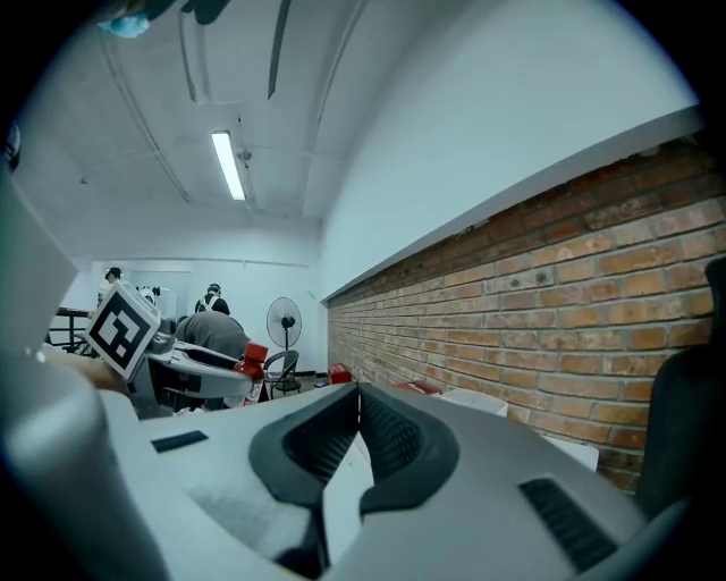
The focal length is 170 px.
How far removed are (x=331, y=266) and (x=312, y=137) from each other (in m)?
1.585

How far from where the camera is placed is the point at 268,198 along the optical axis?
2.569 metres

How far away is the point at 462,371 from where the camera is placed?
1.862 feet

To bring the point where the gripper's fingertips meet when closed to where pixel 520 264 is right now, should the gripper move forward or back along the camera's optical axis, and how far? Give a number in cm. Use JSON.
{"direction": "forward", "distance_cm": 30.3}

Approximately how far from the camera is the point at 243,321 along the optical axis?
8.272ft

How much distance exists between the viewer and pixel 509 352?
0.417 metres

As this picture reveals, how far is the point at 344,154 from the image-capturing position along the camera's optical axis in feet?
5.918

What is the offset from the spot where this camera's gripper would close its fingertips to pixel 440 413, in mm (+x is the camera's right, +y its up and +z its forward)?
(45, -7, -38)

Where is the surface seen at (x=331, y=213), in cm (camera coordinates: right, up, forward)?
(-46.4, 113.6, 236.6)

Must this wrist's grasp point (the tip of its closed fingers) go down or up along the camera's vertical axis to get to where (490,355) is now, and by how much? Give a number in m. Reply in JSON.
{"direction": "down", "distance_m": 0.162}

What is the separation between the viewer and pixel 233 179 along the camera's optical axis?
1628 millimetres

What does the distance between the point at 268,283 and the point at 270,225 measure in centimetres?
112.6

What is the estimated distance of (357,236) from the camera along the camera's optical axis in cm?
129.0

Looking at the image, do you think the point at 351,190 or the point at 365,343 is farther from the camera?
the point at 351,190

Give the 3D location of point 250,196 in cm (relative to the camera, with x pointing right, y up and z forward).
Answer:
(-195.4, 163.0, 242.3)

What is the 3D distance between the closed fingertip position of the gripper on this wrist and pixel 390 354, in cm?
101.3

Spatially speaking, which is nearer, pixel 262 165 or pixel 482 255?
pixel 482 255

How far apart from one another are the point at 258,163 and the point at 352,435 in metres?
2.902

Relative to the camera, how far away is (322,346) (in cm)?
283.1

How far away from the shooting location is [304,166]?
2.004 metres

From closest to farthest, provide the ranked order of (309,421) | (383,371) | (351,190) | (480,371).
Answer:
(309,421) < (480,371) < (383,371) < (351,190)

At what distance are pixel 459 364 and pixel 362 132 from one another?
2043 millimetres

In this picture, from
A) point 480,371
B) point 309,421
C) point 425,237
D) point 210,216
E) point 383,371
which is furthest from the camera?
point 210,216

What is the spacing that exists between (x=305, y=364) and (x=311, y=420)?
120.60 inches

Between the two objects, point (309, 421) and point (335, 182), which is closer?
point (309, 421)

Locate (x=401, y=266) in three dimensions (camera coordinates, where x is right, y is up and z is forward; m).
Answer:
(0.225, 0.151, 1.007)

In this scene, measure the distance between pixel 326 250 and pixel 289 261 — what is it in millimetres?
877
